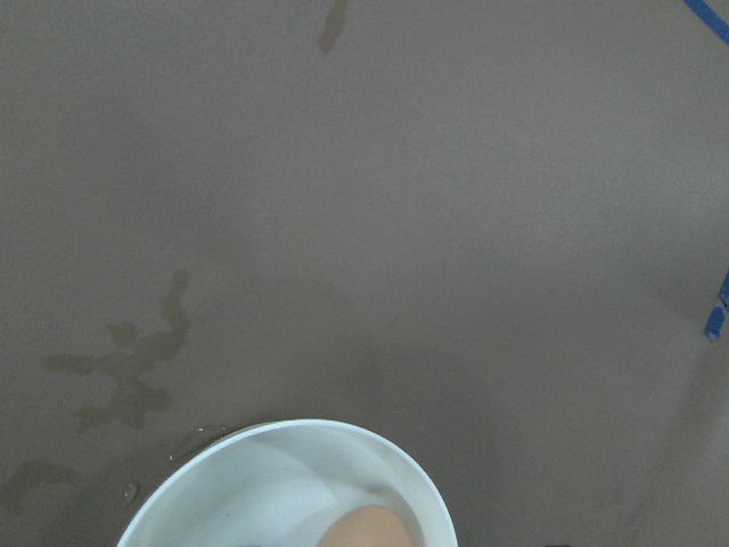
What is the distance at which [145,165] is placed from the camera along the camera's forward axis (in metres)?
0.206

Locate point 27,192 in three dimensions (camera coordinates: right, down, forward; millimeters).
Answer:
(-123, -31, 193)

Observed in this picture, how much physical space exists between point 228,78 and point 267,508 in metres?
0.177

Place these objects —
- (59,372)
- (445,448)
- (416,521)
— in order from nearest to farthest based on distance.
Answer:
(59,372)
(416,521)
(445,448)

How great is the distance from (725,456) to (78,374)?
0.340 metres

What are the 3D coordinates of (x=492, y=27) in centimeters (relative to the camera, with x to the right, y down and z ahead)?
(6.2, -12.1, 25.7)

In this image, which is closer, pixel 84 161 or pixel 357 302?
pixel 84 161

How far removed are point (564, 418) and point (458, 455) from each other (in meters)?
0.062

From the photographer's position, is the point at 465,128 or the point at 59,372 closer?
the point at 59,372

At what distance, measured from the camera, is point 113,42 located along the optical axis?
203 mm

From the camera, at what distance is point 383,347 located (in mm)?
238

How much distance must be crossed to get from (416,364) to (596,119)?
0.160 metres

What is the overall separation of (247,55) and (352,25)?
0.049m

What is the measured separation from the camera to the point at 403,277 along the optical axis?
0.791ft

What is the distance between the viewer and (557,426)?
0.878 feet

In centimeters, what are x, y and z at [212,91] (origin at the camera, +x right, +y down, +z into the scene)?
(-6.2, -7.5, 21.5)

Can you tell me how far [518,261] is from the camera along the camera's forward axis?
0.856ft

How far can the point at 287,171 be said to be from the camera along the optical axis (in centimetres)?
22.4

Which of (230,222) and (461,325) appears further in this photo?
(461,325)

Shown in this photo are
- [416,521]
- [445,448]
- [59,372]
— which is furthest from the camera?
[445,448]

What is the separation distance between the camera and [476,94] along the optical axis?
0.254 meters

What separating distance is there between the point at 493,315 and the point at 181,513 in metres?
0.160

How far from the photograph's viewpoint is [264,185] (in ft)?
0.726
